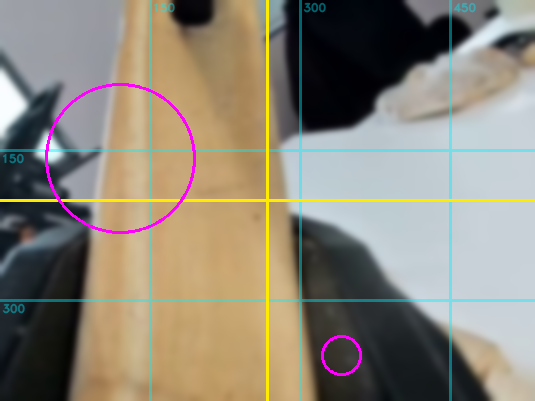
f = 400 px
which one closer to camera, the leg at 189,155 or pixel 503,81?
The leg at 189,155
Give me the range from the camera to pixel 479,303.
33.9 cm
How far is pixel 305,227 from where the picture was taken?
8.3 cm
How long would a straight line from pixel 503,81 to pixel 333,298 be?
69.6 cm
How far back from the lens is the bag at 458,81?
65.8 cm
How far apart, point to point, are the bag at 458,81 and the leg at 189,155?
67.3 cm
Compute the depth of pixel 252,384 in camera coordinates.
6.5 cm
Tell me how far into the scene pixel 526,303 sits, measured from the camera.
32.1 cm
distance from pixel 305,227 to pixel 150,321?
3.6 cm
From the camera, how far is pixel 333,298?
6.7 cm
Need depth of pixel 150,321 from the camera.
6.5 cm
